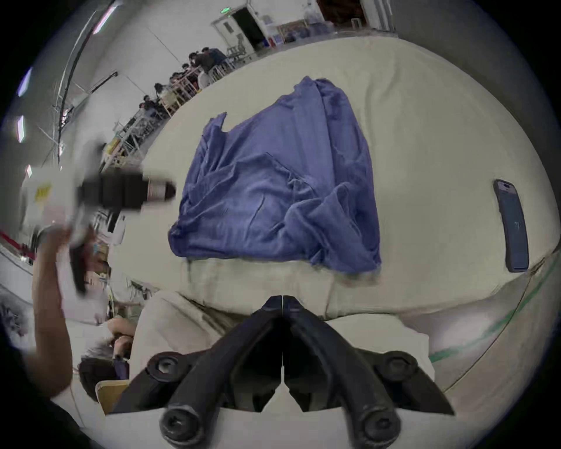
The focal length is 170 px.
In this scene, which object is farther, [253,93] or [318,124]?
[253,93]

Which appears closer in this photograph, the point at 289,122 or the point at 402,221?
the point at 402,221

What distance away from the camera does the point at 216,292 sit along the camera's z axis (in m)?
0.246

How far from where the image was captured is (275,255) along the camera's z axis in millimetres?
222

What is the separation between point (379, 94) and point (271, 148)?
0.941 feet

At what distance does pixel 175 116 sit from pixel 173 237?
1290mm

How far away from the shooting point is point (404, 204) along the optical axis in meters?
0.175

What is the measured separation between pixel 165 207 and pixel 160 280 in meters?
0.212

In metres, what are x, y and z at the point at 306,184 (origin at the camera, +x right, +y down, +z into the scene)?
(0.038, -0.059, 0.236)

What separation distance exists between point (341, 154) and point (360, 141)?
0.046 m

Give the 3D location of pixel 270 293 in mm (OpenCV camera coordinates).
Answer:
(-14, 92, 212)

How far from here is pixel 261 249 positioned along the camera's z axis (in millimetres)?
232

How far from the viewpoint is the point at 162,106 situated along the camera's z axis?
3536 mm

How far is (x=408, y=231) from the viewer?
6.41 inches

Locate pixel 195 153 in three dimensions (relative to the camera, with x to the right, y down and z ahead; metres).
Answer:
(-0.251, -0.209, 0.421)

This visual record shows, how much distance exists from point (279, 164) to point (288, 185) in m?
0.051

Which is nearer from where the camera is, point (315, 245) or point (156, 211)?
point (315, 245)

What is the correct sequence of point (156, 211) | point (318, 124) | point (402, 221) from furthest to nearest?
point (156, 211) > point (318, 124) > point (402, 221)

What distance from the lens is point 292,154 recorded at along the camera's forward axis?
27.6cm

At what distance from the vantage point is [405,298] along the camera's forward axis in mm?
143

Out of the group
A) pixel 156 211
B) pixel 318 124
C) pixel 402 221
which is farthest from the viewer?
pixel 156 211

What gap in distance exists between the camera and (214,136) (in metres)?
0.374

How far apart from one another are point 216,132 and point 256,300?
411mm
